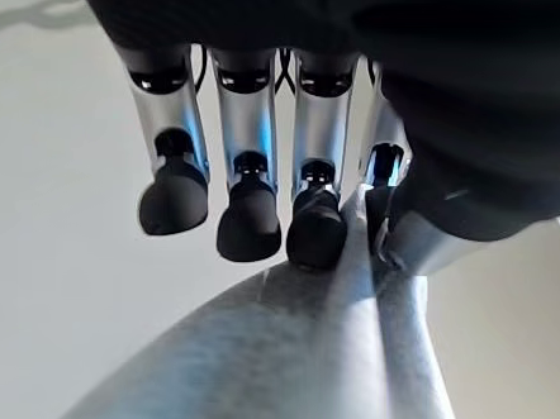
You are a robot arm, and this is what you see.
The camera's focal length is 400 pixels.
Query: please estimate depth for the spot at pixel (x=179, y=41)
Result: 3.1 in
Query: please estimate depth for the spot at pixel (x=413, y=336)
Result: 4.2 in
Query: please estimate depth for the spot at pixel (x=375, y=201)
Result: 5.1 in
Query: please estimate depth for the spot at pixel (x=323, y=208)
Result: 5.0 in
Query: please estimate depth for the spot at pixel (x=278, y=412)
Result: 3.4 in
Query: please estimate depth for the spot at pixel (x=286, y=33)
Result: 2.9 in
